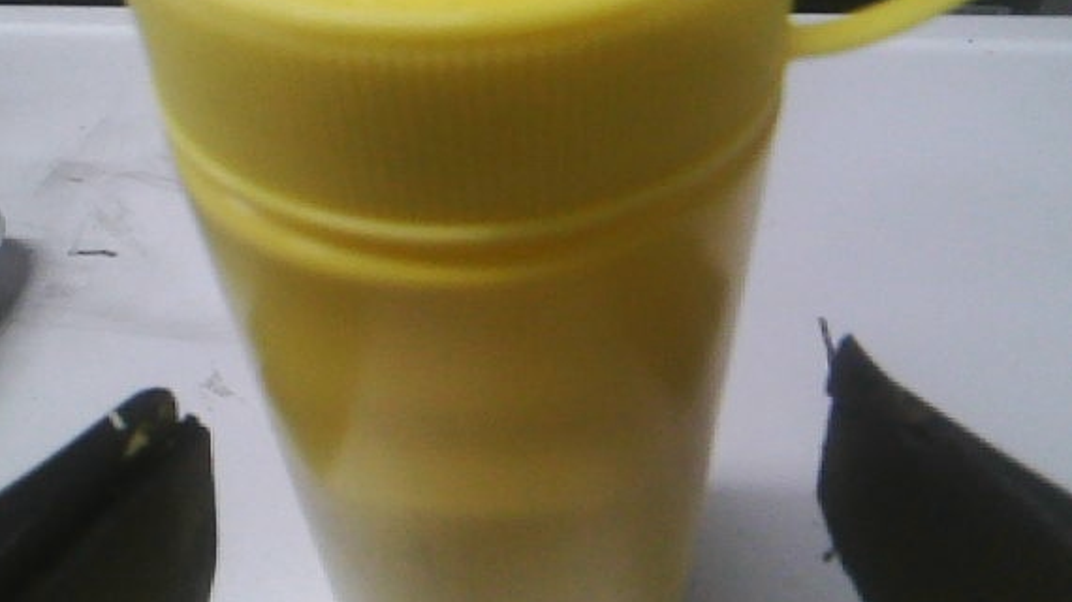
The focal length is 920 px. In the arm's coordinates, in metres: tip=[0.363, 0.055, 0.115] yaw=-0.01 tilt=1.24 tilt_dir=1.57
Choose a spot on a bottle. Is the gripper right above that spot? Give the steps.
Bottle: at (480, 217)
Spot straight below the gripper: (514, 448)
Error right in the picture: about -0.001 m
Error up in the picture: about -0.011 m, after correcting for the viewing angle (in raw pixels, the point is above the landing spot)
Picture right, in the arm's axes = (cos(yaw), sin(yaw)) = (cos(-0.01), sin(-0.01)) = (1.000, -0.010)
Picture up, in the arm's axes = (-sin(yaw), cos(yaw)) = (0.010, 1.000)
Move = error right * picture right + error up * picture up = -0.001 * (1.000, -0.010) + (-0.011) * (0.010, 1.000) = (-0.001, -0.011) m
Target = tip + move = (0.363, 0.055) + (-0.001, -0.011) = (0.362, 0.044) m
Distance to move = sqrt((-0.001)^2 + (-0.011)^2) = 0.011 m
Lined up (within 0.02 m)? 0.011 < 0.02, so yes
